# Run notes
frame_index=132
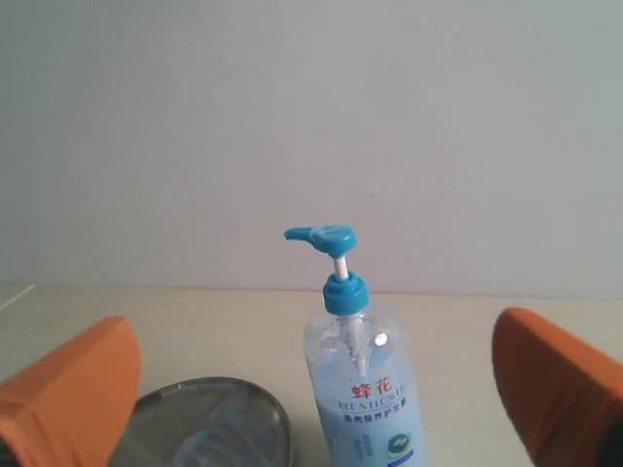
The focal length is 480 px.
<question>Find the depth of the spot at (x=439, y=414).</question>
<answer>approximately 48.7 cm</answer>
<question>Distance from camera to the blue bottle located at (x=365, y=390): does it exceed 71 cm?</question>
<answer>no</answer>
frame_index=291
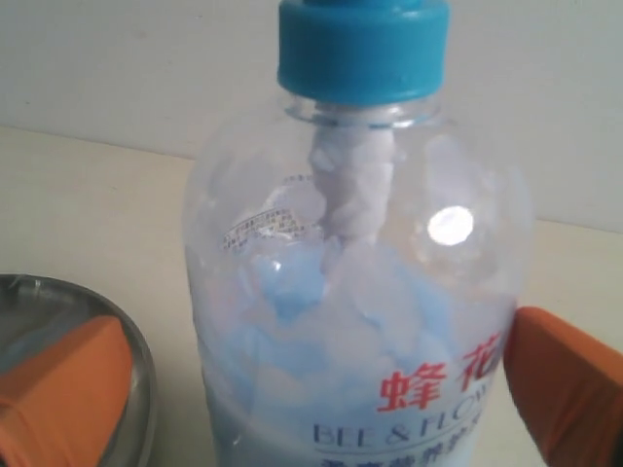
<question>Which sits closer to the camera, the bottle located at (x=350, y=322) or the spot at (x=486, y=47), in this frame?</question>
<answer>the bottle located at (x=350, y=322)</answer>
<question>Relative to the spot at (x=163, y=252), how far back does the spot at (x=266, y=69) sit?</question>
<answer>approximately 5.7 cm</answer>
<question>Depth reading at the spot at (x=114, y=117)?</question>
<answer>approximately 49.1 cm</answer>
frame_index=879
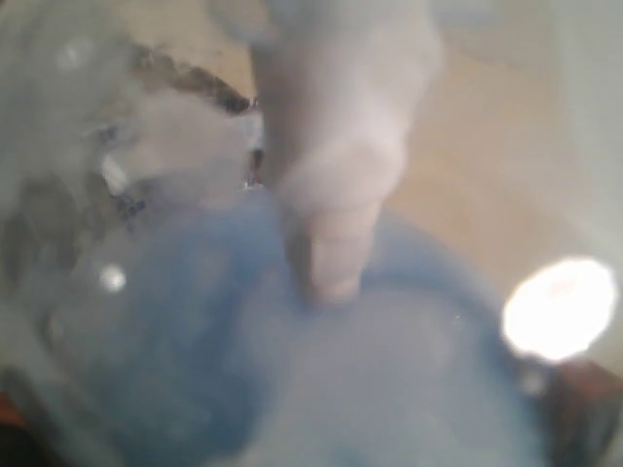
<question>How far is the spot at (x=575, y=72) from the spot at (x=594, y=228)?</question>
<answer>approximately 11.6 cm</answer>
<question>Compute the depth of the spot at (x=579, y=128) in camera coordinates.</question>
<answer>approximately 29.6 cm</answer>
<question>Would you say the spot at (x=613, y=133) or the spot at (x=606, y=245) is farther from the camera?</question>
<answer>the spot at (x=613, y=133)</answer>
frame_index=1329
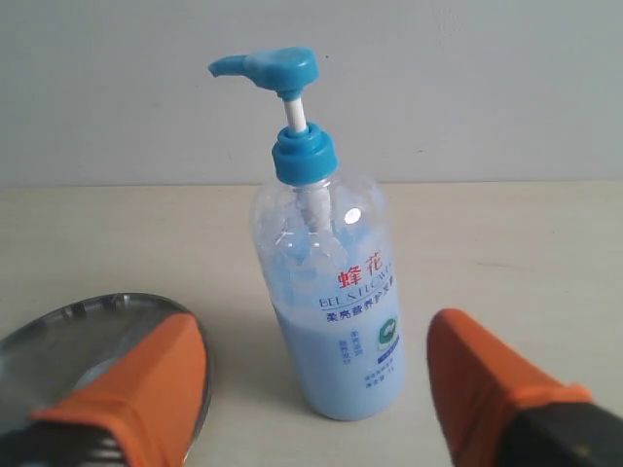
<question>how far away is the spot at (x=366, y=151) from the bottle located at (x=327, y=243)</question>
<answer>approximately 32.4 cm</answer>
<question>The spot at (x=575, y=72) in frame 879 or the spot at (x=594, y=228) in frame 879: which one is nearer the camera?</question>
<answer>the spot at (x=594, y=228) in frame 879</answer>
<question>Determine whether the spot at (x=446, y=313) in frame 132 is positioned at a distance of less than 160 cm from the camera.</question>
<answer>yes</answer>
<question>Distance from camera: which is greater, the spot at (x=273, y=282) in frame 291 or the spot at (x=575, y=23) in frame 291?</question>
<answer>the spot at (x=575, y=23) in frame 291</answer>
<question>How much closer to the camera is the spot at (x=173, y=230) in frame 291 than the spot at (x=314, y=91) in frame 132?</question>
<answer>22.9 cm</answer>
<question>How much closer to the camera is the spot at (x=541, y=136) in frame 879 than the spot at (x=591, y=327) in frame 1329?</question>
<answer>9.6 cm</answer>
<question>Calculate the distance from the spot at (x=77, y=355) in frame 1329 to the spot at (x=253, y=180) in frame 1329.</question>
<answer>approximately 30.0 cm</answer>
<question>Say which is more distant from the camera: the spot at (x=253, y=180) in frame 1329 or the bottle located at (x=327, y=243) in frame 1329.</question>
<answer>the spot at (x=253, y=180) in frame 1329</answer>
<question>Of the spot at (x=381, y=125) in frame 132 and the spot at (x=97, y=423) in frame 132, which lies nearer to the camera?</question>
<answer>the spot at (x=97, y=423) in frame 132</answer>
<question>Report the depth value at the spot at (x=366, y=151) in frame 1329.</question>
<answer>approximately 57.1 cm</answer>
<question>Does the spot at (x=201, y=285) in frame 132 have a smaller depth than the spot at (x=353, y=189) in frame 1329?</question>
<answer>no</answer>
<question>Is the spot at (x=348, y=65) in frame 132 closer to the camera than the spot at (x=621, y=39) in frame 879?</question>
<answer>no</answer>
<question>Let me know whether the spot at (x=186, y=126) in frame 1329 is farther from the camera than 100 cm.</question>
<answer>no</answer>
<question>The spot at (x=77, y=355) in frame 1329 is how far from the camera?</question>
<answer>approximately 45.2 cm</answer>
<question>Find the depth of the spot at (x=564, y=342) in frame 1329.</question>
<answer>approximately 37.1 cm</answer>
